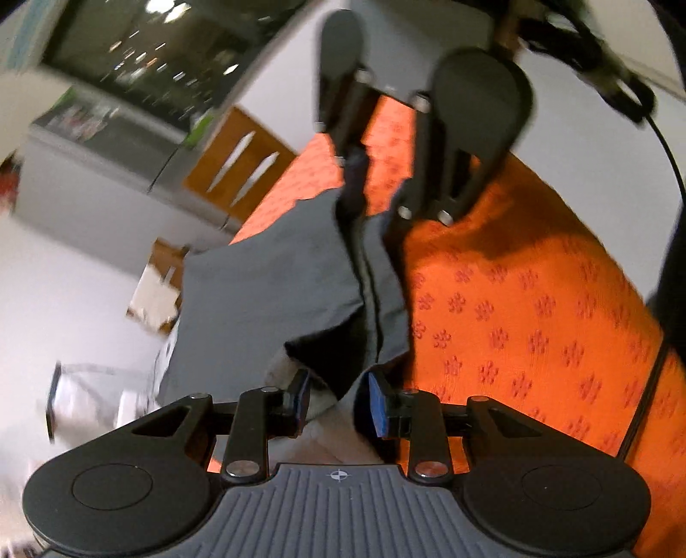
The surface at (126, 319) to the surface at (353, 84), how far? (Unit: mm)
1479 mm.
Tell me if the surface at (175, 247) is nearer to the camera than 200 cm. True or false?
True.
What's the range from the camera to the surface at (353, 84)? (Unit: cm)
12.6 cm.
